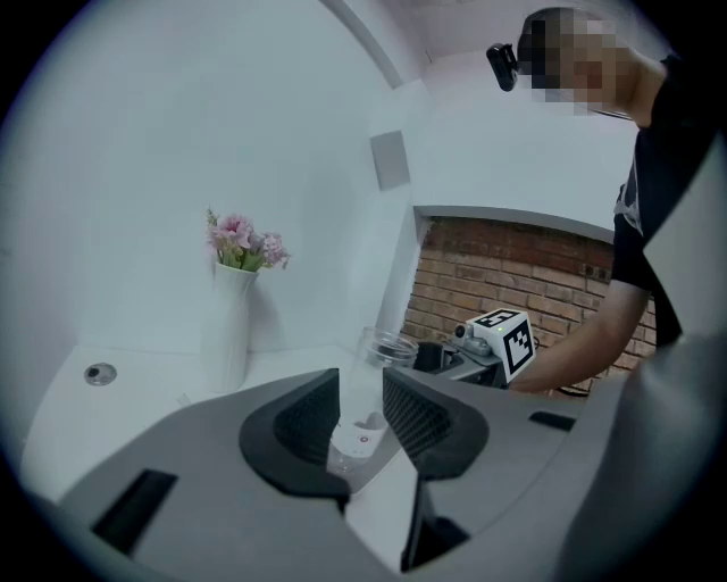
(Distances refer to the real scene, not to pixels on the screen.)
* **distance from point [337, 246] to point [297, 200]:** 21.0 cm
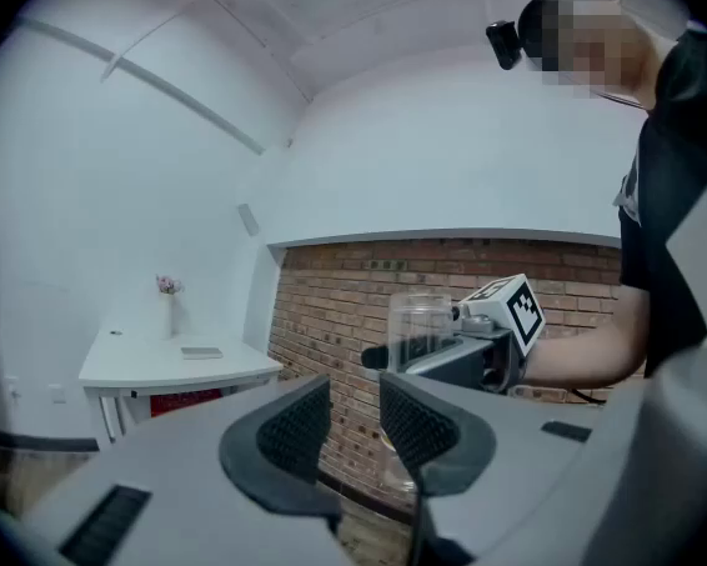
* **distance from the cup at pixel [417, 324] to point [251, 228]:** 134.1 cm
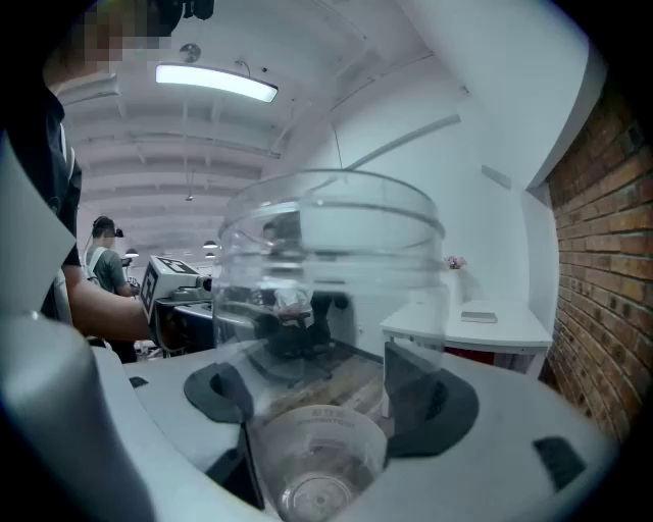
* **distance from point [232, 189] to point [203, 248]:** 265.8 cm
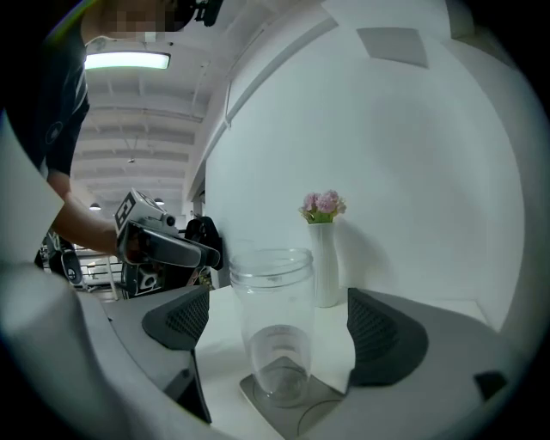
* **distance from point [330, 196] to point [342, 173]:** 18.2 cm
